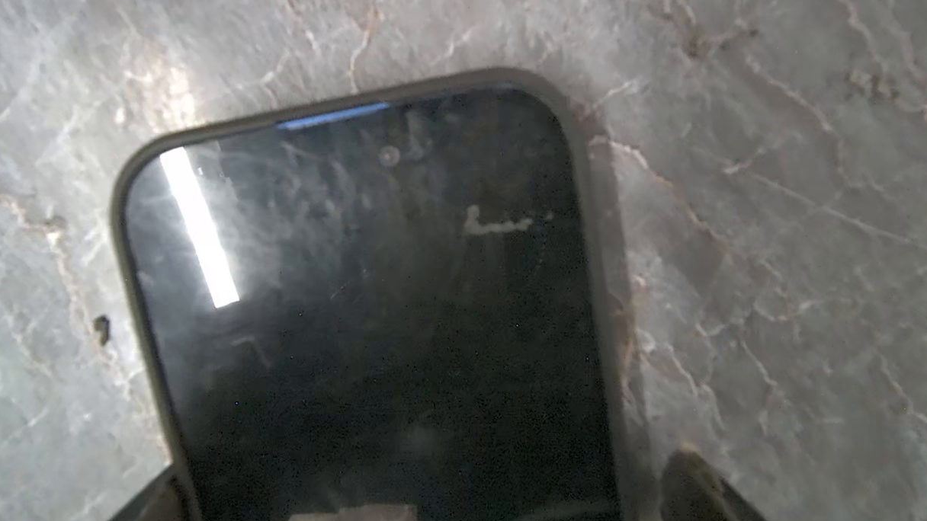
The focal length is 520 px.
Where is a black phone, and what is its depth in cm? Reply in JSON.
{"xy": [359, 259], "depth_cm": 8.9}
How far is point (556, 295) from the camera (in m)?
0.091
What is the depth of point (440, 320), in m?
0.091
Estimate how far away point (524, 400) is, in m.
0.093
